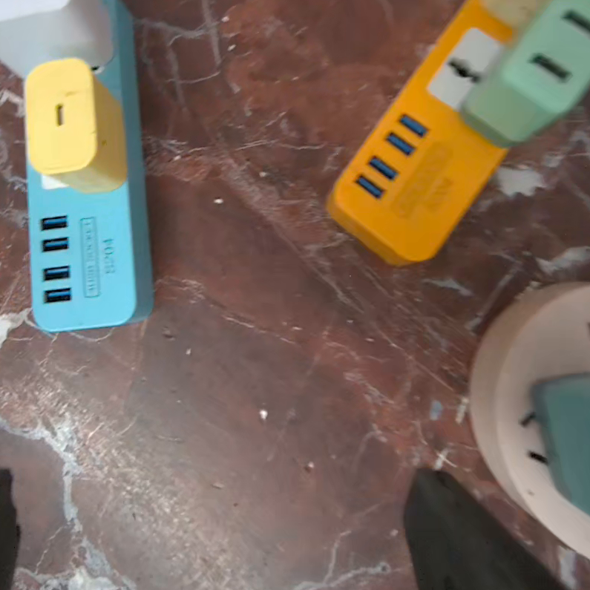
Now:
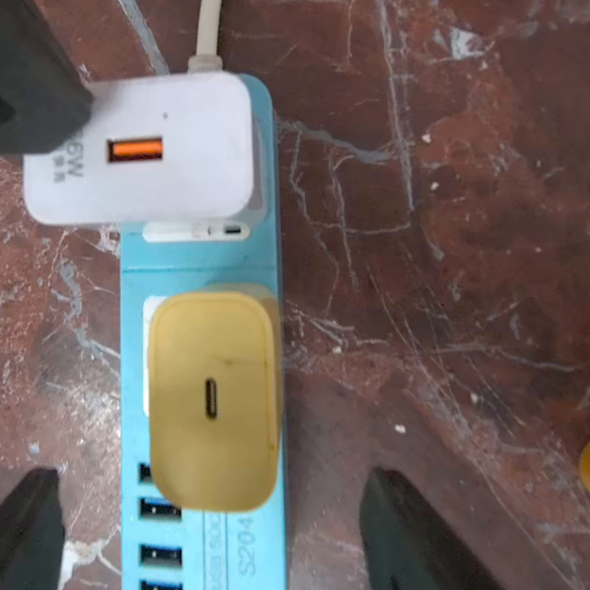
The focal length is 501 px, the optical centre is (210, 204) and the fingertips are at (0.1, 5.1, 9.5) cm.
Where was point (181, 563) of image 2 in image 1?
[69, 275]
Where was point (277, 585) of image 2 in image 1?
[129, 276]
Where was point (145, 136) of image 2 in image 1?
out of view
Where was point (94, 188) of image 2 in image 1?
out of view
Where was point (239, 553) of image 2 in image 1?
[104, 261]
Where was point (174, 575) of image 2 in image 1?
[65, 283]
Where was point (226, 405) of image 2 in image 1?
[68, 117]
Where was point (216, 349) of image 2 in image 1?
[61, 86]
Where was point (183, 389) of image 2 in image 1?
[43, 112]
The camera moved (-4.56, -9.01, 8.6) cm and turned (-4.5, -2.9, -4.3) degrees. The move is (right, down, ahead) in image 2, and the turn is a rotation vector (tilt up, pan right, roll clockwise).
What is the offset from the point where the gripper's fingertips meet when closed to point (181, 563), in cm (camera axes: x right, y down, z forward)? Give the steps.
Match in image 1: (69, 275)
Lens distortion: small
Corrected for the turn = (69, 275) rotated by (4.5, 2.9, 4.3) degrees = (94, 225)
Shift in y = 225 − 563 = -338 px
Pixels from centre = 225 − 204 = 21 px
Depth = (focal length × move down − pixels from centre × move ahead) / shift = (501 × (-9.01) − 21 × 8.6) / (-338) = (-4514.01 − 180.6) / (-338) = -4694.61 / (-338) = 13.9 cm
Right of the camera ≈ -0.8 cm
Down from the camera ≈ 9.3 cm
Offset = (right, down, depth) − fingertips = (-0.8, 9.3, 13.9) − (0.1, 5.1, 9.5) = (-0.9, 4.2, 4.4) cm
If I closed now, would that point be between the fingertips? no
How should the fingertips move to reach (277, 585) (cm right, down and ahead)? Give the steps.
Match in image 1: (129, 276)
Lens distortion: small
Corrected for the turn = (129, 276) rotated by (4.5, 2.9, 4.3) degrees = (152, 231)
Shift in y = 231 − 585 = -354 px
Pixels from centre = 231 − 204 = 27 px
Depth = (focal length × move down − pixels from centre × move ahead) / shift = (501 × (-9.01) − 27 × 8.6) / (-354) = (-4514.01 − 232.2) / (-354) = -4746.21 / (-354) = 13.4 cm
Right of the camera ≈ 1.8 cm
Down from the camera ≈ 9.5 cm
Offset = (right, down, depth) − fingertips = (1.8, 9.5, 13.4) − (0.1, 5.1, 9.5) = (1.7, 4.4, 3.9) cm
If I closed now, would that point be between the fingertips? no
